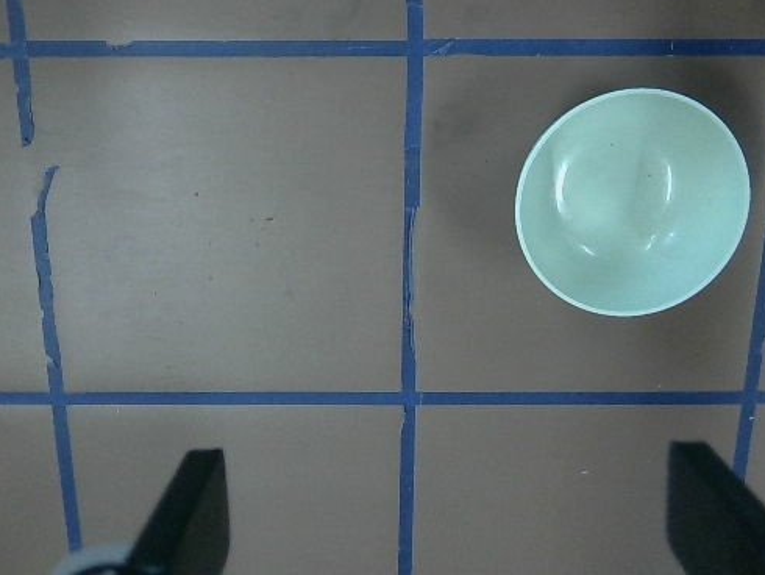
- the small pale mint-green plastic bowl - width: 0.133 meters
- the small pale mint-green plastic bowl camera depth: 0.462 meters
